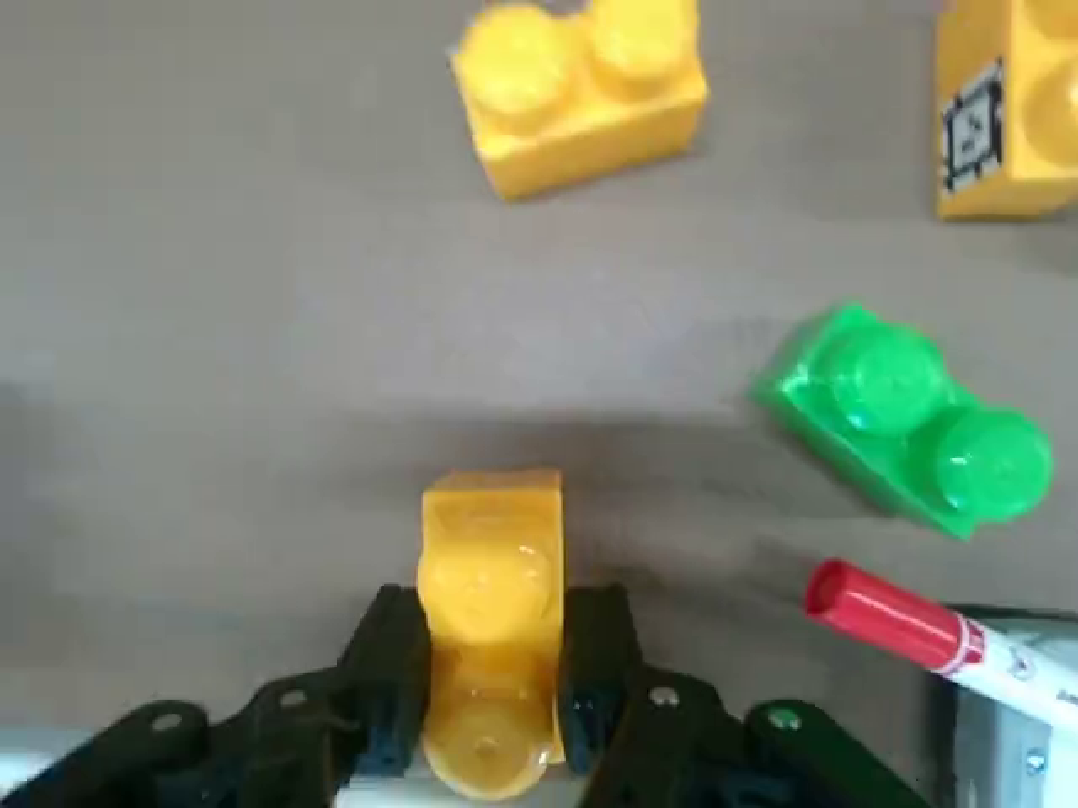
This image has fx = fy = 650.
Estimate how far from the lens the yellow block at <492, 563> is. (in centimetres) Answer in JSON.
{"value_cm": 12.2}
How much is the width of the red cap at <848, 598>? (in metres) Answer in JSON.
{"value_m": 0.015}
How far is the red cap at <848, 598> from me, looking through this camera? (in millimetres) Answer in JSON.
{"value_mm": 150}
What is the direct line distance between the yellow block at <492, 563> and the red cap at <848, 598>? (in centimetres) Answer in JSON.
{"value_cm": 8.6}
